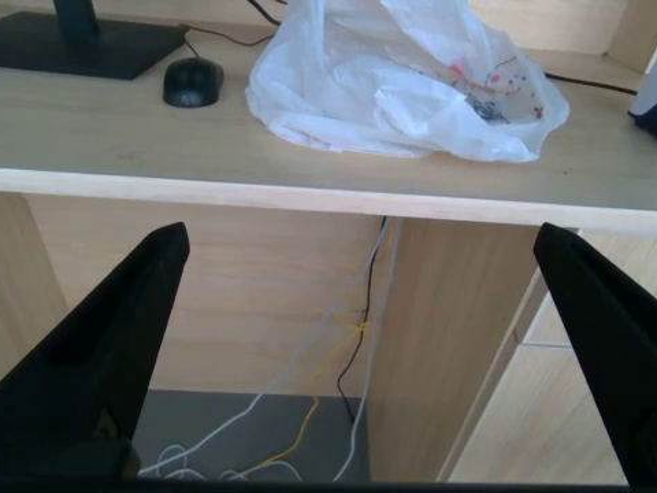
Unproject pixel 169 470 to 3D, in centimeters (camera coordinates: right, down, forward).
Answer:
(-38.1, 53.1, 105.0)

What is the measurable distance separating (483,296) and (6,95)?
498 mm

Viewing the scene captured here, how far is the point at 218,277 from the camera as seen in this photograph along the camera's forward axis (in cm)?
96.8

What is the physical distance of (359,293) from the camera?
974mm

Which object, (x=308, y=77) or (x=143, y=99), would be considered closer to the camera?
(x=308, y=77)

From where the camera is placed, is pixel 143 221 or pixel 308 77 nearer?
pixel 308 77

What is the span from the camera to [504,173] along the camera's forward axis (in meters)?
0.355

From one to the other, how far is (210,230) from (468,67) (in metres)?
0.576

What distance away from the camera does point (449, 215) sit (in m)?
0.320

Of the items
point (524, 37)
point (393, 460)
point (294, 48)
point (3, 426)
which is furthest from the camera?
point (393, 460)

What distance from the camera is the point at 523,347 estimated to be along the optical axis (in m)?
0.421

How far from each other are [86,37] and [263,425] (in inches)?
36.66

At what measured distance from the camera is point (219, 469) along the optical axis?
3.462 ft

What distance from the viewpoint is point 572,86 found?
1.908ft

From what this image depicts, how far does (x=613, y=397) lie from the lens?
0.094 meters

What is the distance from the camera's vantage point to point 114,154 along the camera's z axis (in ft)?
1.084

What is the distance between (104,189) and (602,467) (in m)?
0.614

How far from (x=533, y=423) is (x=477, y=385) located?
0.242ft

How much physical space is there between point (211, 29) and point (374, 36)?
0.253 m

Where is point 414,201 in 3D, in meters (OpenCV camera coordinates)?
(0.058, -0.030, 0.315)

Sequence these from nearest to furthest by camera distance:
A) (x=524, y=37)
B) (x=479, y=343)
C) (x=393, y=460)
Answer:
(x=479, y=343)
(x=524, y=37)
(x=393, y=460)

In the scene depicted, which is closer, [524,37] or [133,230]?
[524,37]

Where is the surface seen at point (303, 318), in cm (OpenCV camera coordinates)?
(-6.4, 16.9, 103.5)
